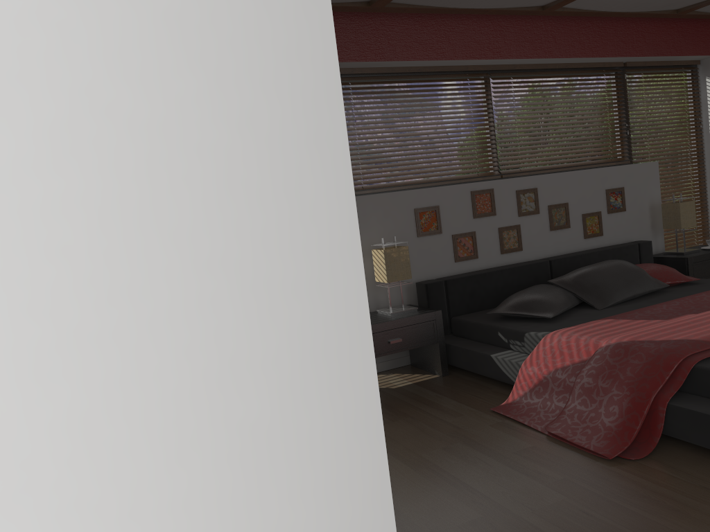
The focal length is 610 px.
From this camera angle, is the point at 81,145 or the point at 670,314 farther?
the point at 670,314

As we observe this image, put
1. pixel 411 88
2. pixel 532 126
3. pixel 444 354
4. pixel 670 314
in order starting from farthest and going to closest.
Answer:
pixel 532 126, pixel 411 88, pixel 444 354, pixel 670 314

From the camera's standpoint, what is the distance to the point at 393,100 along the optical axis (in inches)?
179

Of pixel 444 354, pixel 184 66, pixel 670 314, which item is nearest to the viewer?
pixel 184 66

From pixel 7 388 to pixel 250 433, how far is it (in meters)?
0.16

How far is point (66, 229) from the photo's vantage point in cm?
38

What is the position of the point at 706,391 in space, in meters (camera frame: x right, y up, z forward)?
(1.43, -0.51, 2.50)

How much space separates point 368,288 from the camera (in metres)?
4.14

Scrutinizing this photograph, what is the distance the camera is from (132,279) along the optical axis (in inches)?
15.7

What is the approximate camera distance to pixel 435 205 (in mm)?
4340

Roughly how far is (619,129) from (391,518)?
569cm

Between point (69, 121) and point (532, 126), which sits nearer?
point (69, 121)

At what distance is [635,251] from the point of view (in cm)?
491

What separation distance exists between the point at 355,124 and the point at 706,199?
12.3 ft

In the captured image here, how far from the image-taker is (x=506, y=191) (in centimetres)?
459

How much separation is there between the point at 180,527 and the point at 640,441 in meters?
2.52

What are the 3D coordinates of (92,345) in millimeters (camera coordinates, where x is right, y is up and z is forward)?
(-166, -50, 390)

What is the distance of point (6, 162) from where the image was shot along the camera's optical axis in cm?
37

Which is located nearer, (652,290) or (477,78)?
(652,290)

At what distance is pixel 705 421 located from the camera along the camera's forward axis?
92.1 inches

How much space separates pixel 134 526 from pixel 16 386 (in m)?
0.12

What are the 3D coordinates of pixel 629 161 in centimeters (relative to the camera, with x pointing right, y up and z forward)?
(244, 93, 546)

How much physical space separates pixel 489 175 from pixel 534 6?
49.6 inches
